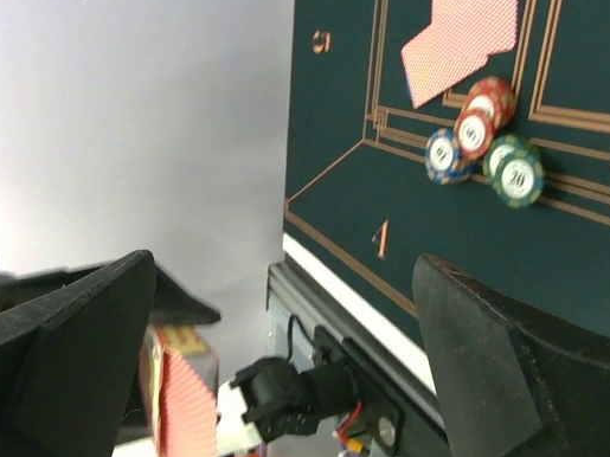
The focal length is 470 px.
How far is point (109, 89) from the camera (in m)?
0.651
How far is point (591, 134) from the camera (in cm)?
29.9
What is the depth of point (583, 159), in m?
0.305
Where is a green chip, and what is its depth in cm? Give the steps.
Position in the image: (518, 179)
Edge pixels: (507, 154), (531, 202)
Apparent span = sqrt((531 - 507)^2 + (202 - 154)^2) = 54 px
Physical span ≈ 3.9 cm
Depth = focal length * physical span / apparent span = 470 * 3.9 / 54 = 33.9 cm
